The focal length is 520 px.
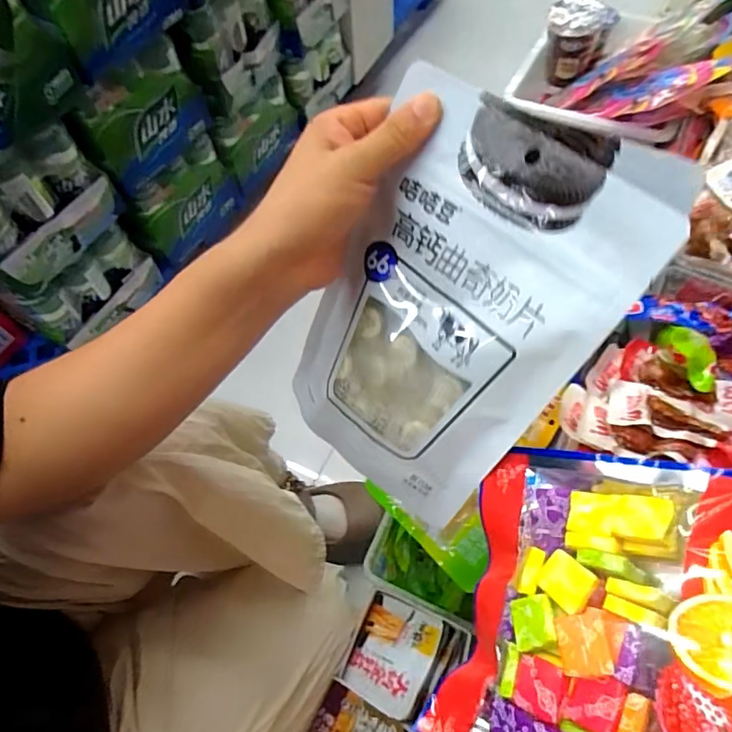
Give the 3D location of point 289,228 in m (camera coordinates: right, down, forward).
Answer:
(-0.039, -0.070, 0.264)

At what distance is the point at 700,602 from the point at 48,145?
79.3cm

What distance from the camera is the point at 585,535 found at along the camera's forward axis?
0.24 m

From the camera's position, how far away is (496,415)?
29.2 centimetres

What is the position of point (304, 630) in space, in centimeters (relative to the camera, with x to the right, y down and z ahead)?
(-6.1, 26.1, 50.9)

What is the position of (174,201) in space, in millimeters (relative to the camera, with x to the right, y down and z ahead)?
(-319, -275, 860)

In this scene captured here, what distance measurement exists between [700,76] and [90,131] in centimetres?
88.2

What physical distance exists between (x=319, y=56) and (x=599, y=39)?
1.712ft

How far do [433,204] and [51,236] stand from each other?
624 mm

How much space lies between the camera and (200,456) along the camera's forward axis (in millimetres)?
397

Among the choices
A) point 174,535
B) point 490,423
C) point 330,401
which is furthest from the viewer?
point 174,535

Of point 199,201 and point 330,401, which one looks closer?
point 330,401

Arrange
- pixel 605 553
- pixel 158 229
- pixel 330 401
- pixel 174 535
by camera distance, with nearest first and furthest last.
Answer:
1. pixel 605 553
2. pixel 330 401
3. pixel 174 535
4. pixel 158 229

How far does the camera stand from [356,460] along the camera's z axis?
35.8 centimetres

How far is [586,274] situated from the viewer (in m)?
0.25

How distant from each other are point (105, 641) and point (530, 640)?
1.459ft

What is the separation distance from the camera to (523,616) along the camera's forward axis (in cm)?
24.4

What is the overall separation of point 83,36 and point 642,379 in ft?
2.52

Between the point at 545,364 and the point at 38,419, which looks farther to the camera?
the point at 38,419

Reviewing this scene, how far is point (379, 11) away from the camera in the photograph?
1.17m

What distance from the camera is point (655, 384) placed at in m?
0.55

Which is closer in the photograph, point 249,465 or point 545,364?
point 545,364

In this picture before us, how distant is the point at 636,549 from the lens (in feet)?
0.77
